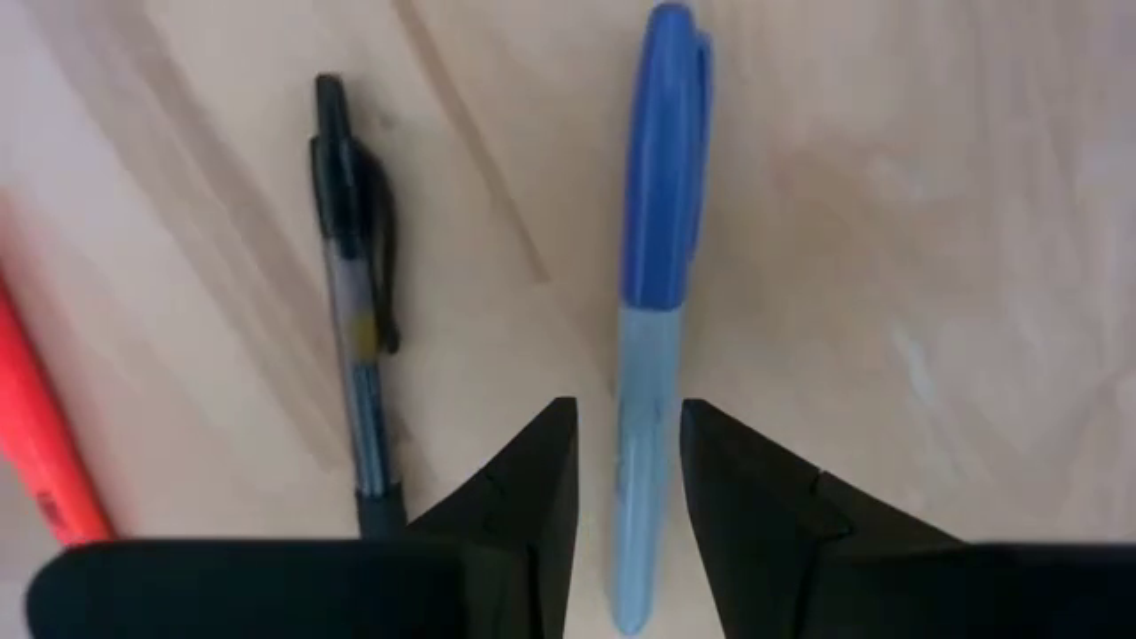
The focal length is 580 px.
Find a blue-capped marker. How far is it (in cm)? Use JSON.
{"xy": [654, 267], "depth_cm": 10.5}
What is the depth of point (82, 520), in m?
0.150
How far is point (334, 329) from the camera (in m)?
0.126
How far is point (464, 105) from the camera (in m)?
0.110
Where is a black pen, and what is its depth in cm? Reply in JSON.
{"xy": [355, 320], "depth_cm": 12.2}
